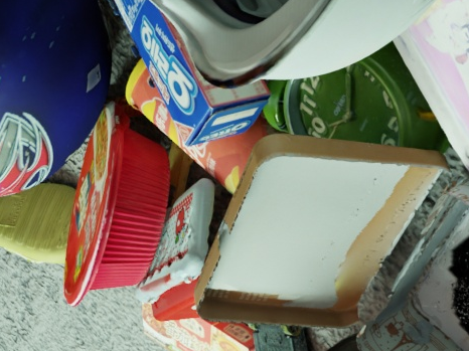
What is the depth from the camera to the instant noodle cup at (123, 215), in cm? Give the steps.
Edges: (121, 102), (77, 305)
Physical span parallel to the image plane: about 19.3 cm
Span in pixels = sqrt((121 - 77)^2 + (305 - 102)^2) = 208 px
Focal length: about 920 px
Distance = focal length * physical span / span in pixels = 920 * 19.3 / 208 = 85.4 cm
